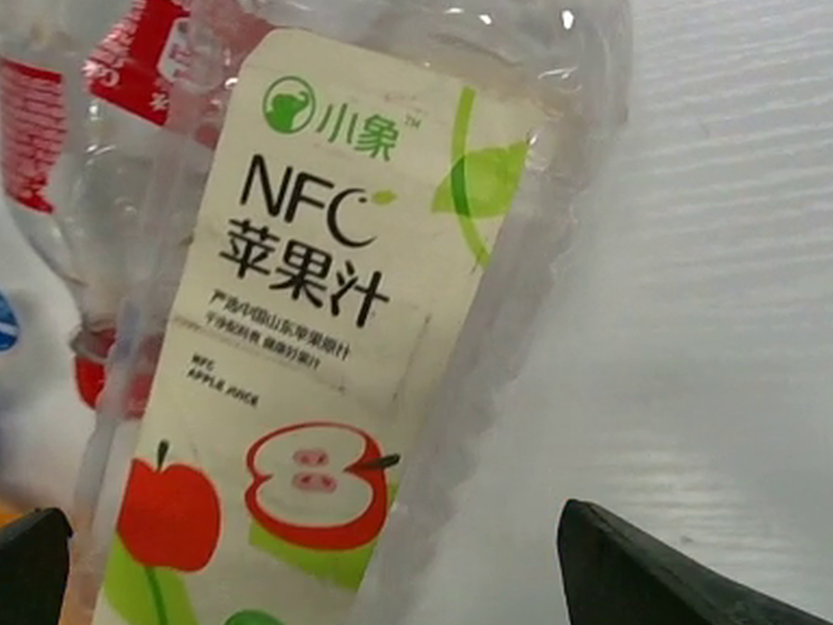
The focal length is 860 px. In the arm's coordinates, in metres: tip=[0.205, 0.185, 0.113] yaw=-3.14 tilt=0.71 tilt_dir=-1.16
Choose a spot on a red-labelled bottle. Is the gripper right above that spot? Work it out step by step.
Red-labelled bottle: pixel (111, 85)
Going straight down, the gripper lands at: (333, 508)
Gap right in the image ~ -0.054 m
Gap up in the image ~ 0.079 m
Image right, in the arm's axes = (cos(yaw), sin(yaw)) = (cos(-3.14), sin(-3.14)) = (-1.000, -0.002)
Image up, in the arm's axes = (-sin(yaw), cos(yaw)) = (0.002, -1.000)
Move = gap right * image right + gap up * image up = -0.054 * (-1.000, -0.002) + 0.079 * (0.002, -1.000) = (0.054, -0.079) m
Goal = tip + move = (0.205, 0.185) + (0.054, -0.079) = (0.259, 0.106) m
Distance to move = sqrt(0.054**2 + (-0.079)**2) = 0.096 m
Lined up (within 0.02 m)? 0.096 >= 0.02, so no
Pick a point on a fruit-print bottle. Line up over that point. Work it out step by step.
Fruit-print bottle: pixel (317, 367)
Going straight down, the gripper lands at: (333, 508)
Gap right in the image ~ -0.002 m
Gap up in the image ~ 0.026 m
Image right, in the arm's axes = (cos(yaw), sin(yaw)) = (cos(-3.14), sin(-3.14)) = (-1.000, -0.002)
Image up, in the arm's axes = (-sin(yaw), cos(yaw)) = (0.002, -1.000)
Move = gap right * image right + gap up * image up = -0.002 * (-1.000, -0.002) + 0.026 * (0.002, -1.000) = (0.002, -0.026) m
Goal = tip + move = (0.205, 0.185) + (0.002, -0.026) = (0.207, 0.159) m
Distance to move = sqrt(0.002**2 + (-0.026)**2) = 0.026 m
Lined up already (within 0.02 m)? 0.026 >= 0.02, so no
